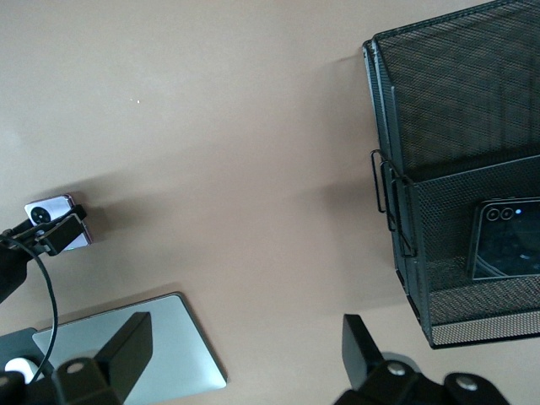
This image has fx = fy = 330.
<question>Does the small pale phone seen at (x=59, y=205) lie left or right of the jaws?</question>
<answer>Left.</answer>
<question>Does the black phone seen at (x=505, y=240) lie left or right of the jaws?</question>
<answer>Right.</answer>
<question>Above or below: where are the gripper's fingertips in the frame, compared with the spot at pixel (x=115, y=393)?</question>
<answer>Above.</answer>
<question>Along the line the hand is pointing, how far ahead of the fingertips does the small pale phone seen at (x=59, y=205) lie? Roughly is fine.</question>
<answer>0.32 m.</answer>
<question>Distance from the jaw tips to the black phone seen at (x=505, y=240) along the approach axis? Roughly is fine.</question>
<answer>0.16 m.</answer>
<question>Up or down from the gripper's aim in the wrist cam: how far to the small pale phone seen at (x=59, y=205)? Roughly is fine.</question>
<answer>0.02 m up.</answer>
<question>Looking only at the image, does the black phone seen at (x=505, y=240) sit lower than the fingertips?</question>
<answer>No.</answer>
